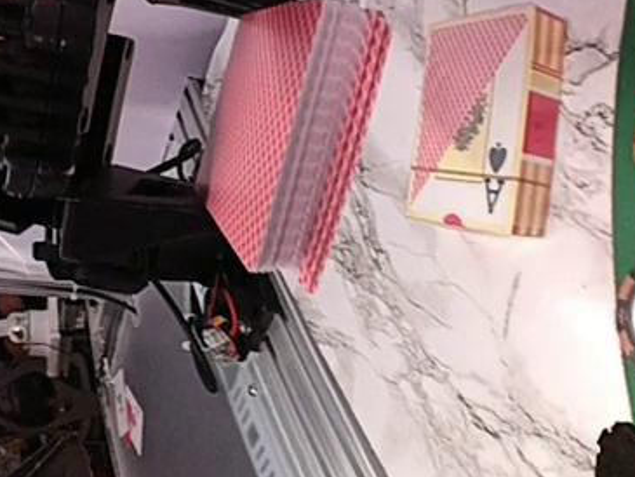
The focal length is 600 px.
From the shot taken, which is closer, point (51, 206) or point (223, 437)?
point (51, 206)

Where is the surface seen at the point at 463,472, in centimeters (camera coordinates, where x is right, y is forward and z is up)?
(6.4, 25.2, -10.7)

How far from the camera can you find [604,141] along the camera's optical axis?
20.2 cm

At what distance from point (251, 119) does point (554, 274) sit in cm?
13.6

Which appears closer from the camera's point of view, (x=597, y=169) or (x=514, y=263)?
(x=597, y=169)

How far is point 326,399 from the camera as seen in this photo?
13.93 inches

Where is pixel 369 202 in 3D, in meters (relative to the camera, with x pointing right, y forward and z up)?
(0.029, 0.329, 0.020)

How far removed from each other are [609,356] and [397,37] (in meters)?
0.203

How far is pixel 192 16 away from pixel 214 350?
337 mm

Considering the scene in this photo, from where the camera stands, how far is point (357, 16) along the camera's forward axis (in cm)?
12.2

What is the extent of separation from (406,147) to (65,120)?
224 millimetres

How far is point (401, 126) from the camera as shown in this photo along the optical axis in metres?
0.307

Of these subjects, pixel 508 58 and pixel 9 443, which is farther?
pixel 9 443

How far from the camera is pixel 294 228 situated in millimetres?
130

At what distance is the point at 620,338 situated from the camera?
18.0 centimetres

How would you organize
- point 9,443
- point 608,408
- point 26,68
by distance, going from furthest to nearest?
point 9,443
point 608,408
point 26,68

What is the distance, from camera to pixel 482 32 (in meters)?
0.231

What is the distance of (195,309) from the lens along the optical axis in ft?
1.789

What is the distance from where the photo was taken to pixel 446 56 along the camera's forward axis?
25.1cm

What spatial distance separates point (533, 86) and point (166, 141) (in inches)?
21.12

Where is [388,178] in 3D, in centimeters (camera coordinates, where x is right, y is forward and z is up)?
(3.8, 31.4, 3.2)

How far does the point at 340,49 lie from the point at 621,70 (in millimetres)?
129

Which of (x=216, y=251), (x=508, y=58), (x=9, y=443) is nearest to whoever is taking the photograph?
(x=508, y=58)
